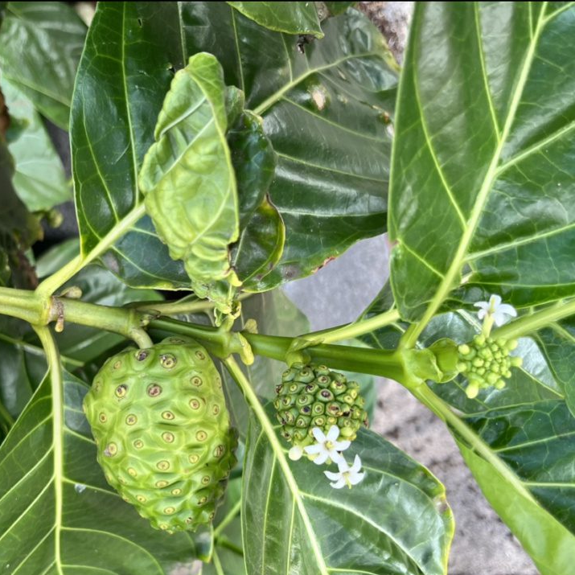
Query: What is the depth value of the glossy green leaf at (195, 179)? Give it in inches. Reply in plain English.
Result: Maybe 12.3 inches.
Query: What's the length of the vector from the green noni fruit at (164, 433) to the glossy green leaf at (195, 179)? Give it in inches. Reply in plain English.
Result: I get 3.6 inches.
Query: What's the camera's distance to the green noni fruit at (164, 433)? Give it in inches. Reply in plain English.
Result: The camera is 14.1 inches from the green noni fruit at (164, 433).
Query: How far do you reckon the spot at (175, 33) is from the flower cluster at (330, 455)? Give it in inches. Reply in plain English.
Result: That's roughly 6.1 inches.
